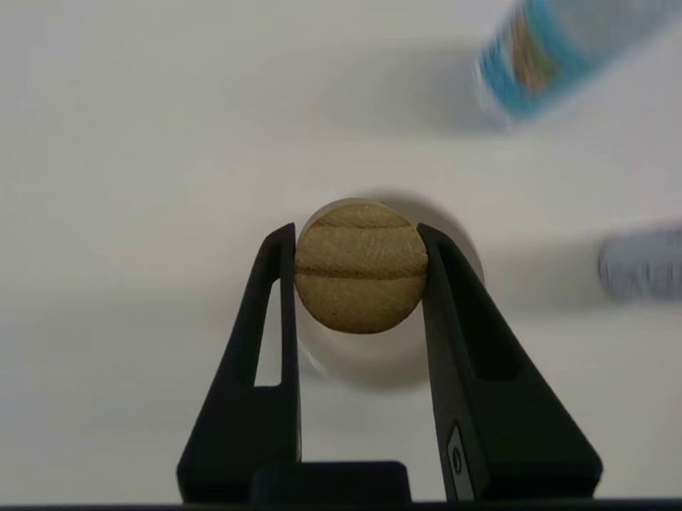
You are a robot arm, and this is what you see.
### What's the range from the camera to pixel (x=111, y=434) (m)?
0.321

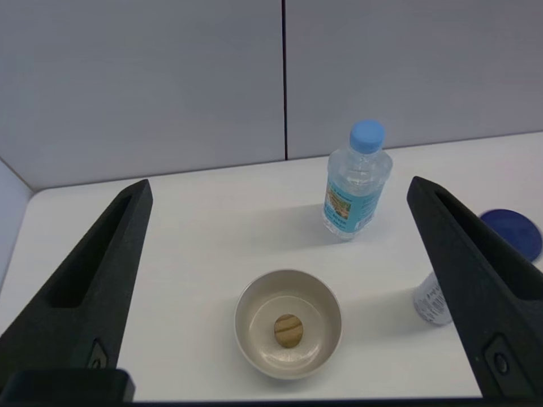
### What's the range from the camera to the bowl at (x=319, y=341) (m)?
0.419

